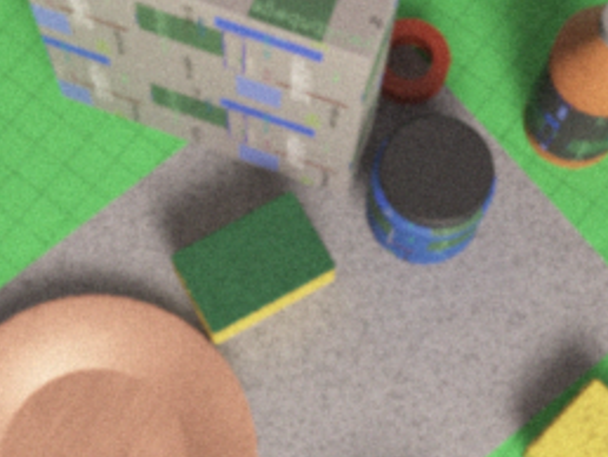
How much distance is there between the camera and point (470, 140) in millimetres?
1003

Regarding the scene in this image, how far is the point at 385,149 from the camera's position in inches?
39.38

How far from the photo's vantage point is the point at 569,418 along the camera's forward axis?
102.9 centimetres

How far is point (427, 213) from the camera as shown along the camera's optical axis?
99.1cm

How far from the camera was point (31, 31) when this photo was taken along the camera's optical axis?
111.9 centimetres

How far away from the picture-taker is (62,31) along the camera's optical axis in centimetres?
97.3

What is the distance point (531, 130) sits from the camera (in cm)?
109.0

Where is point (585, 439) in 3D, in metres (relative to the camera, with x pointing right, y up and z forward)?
(0.170, -0.127, 1.026)

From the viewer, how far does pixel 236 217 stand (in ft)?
3.576

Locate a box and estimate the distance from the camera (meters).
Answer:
[206, 24], 0.875 meters
